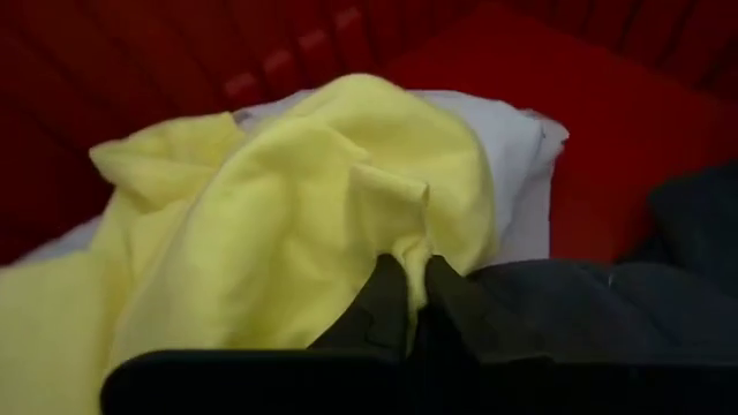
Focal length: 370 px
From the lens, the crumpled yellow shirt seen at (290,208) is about 129 millimeters away.
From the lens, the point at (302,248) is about 129 millimeters away.
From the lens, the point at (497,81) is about 320 millimeters away.
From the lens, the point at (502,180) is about 181 millimeters away.
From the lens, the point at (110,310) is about 154 millimeters away.
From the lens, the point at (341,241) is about 126 millimeters away.
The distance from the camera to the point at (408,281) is 96 millimeters.
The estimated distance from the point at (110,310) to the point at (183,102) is 155 millimeters.
